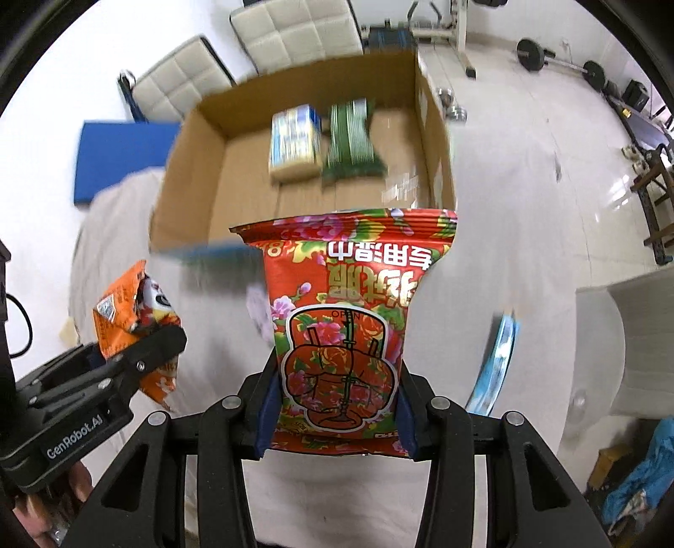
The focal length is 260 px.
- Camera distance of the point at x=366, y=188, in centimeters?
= 25.6
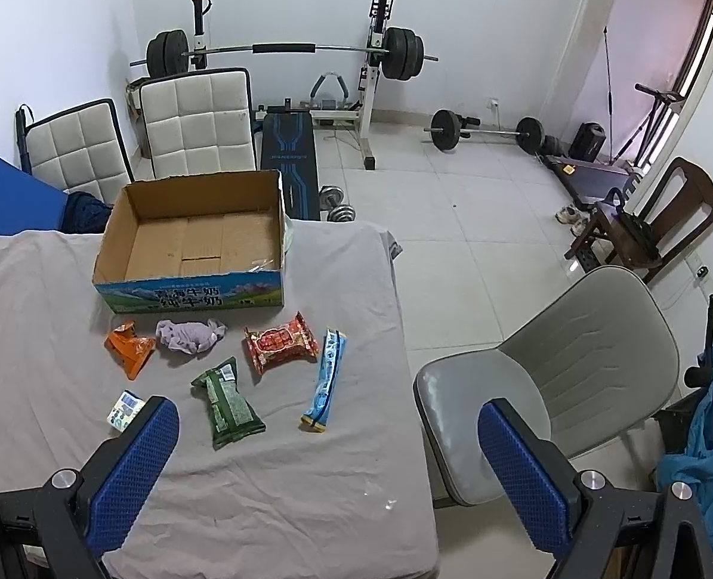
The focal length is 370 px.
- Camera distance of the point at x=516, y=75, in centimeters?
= 216.3
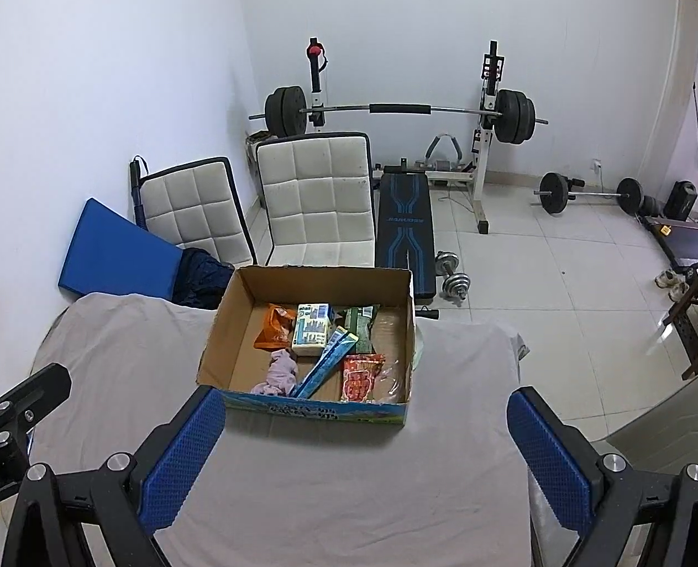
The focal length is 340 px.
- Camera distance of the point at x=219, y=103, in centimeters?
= 153.5
